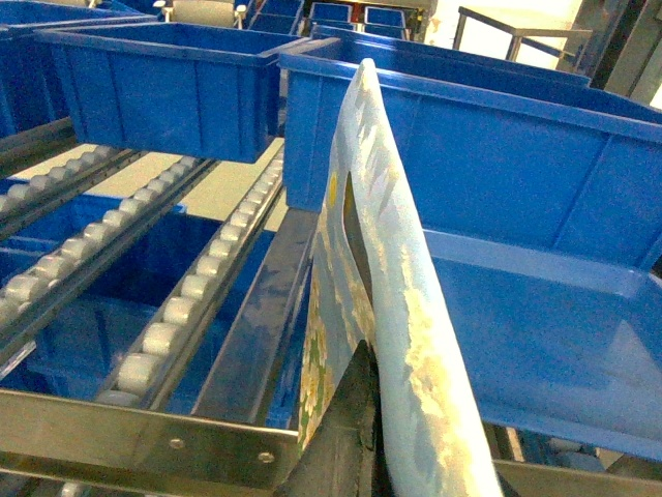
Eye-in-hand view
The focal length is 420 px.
<question>Which lies at a shorter distance from the camera: the point at [132, 55] or the point at [50, 259]?</question>
<answer>The point at [50, 259]</answer>
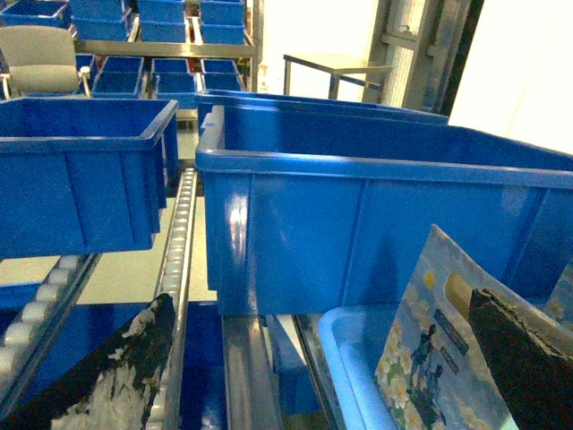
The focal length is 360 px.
<question>Which lies at a shorter distance from the camera: the point at [31, 227] or the flower bag located at [430, 358]?</question>
<answer>The flower bag located at [430, 358]</answer>
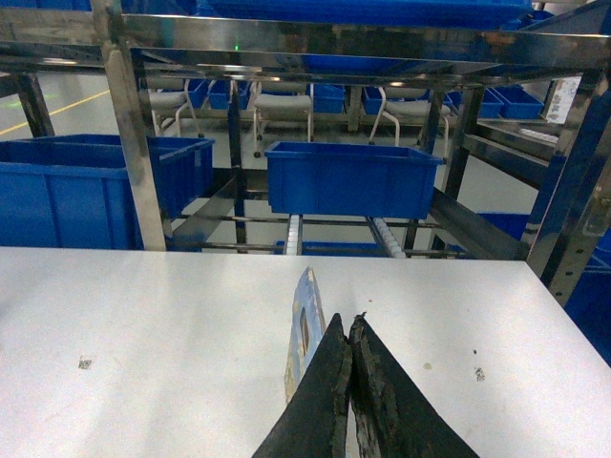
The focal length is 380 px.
<question>Which lies at a shorter distance from the camera: the gift bag located at [304, 329] or the point at [396, 175]?</question>
<answer>The gift bag located at [304, 329]</answer>
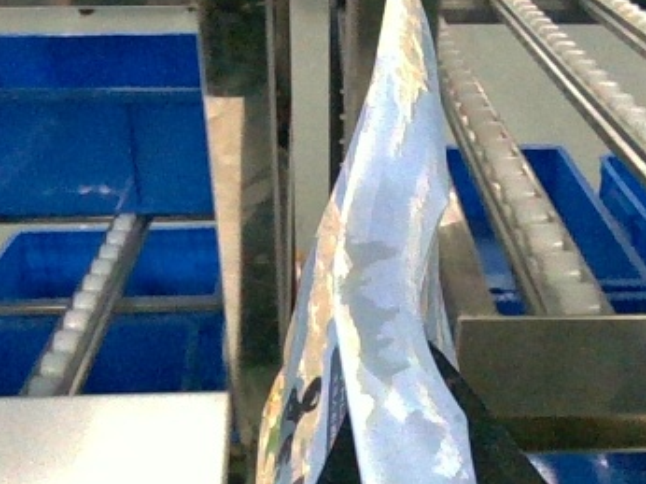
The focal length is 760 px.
<question>Which lies at a shorter distance from the camera: the flower gift bag located at [365, 370] or the point at [27, 432]?</question>
<answer>The flower gift bag located at [365, 370]</answer>
